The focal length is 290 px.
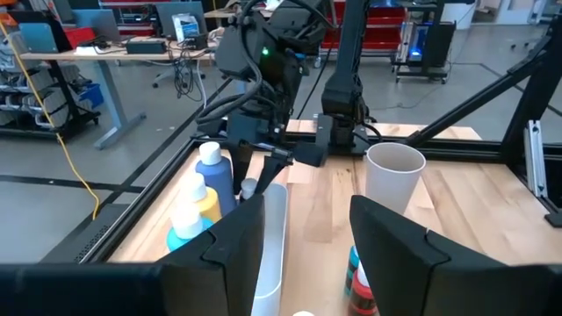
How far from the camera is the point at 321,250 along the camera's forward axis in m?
0.441

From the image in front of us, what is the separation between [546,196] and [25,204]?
2.553 metres

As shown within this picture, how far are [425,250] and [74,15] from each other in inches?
118.61

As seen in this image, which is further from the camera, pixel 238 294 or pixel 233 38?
pixel 233 38

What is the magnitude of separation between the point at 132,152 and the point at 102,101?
110.2 cm

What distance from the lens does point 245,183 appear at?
16.53 inches

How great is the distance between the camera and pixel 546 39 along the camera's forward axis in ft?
1.625

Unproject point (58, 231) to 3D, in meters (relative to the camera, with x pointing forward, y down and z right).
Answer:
(1.634, 0.411, -1.307)

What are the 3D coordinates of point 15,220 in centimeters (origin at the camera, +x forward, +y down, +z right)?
(171.3, 36.6, -163.0)

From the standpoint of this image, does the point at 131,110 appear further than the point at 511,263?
Yes

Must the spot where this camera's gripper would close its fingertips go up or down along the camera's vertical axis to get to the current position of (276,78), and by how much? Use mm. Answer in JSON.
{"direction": "up", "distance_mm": 123}

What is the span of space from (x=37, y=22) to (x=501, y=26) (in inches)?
264.77

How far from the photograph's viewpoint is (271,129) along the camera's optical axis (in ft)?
1.193

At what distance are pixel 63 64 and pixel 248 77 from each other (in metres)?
2.977

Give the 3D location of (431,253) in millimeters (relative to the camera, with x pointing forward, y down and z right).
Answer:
(62, 20, 32)

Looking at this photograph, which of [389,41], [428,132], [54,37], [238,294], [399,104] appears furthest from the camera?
[389,41]

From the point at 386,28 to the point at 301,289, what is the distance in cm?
437.8

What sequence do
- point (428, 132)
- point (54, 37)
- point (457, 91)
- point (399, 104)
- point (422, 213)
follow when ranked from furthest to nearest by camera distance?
point (457, 91), point (399, 104), point (54, 37), point (428, 132), point (422, 213)

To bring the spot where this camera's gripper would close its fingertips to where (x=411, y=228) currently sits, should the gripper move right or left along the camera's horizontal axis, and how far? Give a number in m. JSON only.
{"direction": "right", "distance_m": 0.023}

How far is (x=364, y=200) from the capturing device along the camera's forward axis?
0.314 ft

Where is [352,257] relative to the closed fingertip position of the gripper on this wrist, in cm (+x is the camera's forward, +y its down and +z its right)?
(23.5, 9.9, 7.4)

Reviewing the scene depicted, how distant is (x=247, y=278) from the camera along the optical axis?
7.9 centimetres

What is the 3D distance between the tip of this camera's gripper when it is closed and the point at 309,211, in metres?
0.413

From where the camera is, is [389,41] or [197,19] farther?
[389,41]

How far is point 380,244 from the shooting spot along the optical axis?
80 millimetres

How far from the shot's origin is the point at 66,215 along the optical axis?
1.745 m

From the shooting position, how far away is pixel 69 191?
6.381 ft
